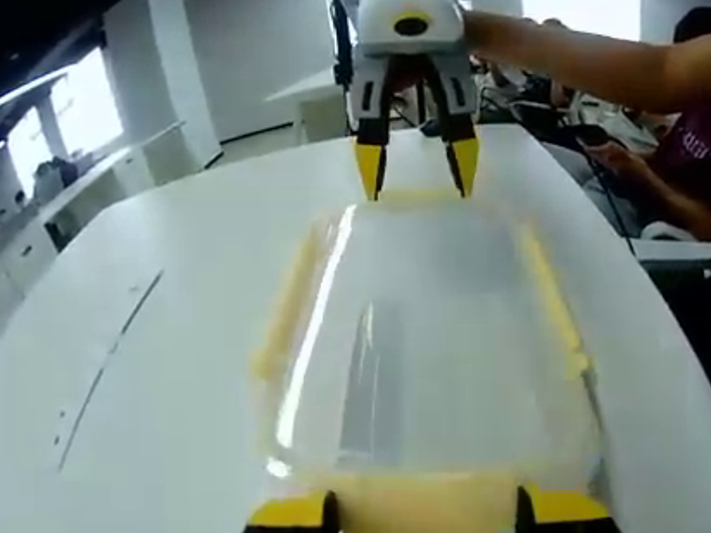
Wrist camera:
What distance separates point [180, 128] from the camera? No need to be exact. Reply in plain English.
Approximately 140 inches.
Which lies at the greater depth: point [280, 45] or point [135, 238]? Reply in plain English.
My answer is point [280, 45].
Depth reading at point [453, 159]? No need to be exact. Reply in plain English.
Approximately 10 inches.
